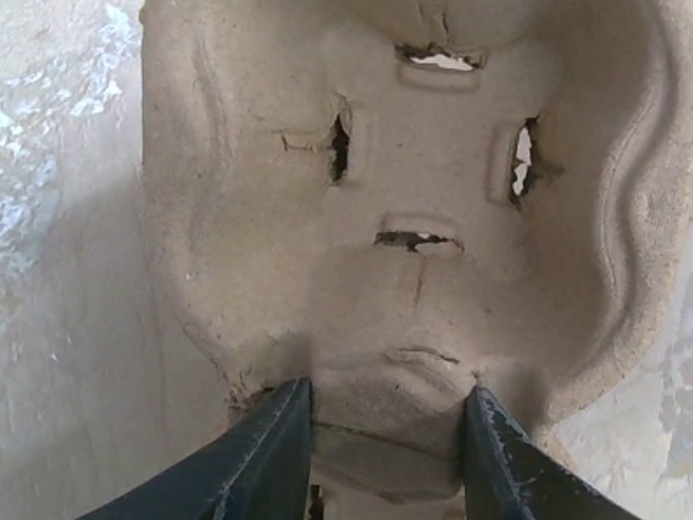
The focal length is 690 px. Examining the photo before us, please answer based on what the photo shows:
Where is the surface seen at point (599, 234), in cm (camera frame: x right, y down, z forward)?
(4.8, -0.5, 12.7)

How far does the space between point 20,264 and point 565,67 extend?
7.26 inches

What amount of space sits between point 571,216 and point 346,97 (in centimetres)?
5.4

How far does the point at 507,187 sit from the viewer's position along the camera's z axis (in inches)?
5.82

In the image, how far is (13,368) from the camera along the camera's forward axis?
0.23 metres

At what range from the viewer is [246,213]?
14.3 centimetres

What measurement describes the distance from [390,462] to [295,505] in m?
0.03

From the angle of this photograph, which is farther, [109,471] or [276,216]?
[109,471]

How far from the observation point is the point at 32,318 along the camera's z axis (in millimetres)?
235

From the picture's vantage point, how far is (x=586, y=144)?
131 mm

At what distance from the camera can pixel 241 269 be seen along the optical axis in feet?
0.48

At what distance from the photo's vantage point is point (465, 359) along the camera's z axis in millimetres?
140

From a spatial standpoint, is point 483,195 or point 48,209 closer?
point 483,195

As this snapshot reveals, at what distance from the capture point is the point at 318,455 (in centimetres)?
14.8

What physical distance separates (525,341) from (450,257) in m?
0.03

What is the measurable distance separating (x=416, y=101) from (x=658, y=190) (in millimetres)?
54

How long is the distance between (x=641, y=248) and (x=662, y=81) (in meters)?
0.03

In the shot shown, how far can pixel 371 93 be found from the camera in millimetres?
148

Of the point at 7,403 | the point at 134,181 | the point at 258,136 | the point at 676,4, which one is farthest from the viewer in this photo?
the point at 134,181

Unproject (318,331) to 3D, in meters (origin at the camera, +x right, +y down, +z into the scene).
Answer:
(-0.006, 0.015, 0.146)

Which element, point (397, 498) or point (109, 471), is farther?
point (109, 471)

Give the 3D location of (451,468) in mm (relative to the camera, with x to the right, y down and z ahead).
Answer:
(23, 45, 144)

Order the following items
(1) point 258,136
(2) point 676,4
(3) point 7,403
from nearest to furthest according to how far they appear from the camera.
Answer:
(2) point 676,4
(1) point 258,136
(3) point 7,403
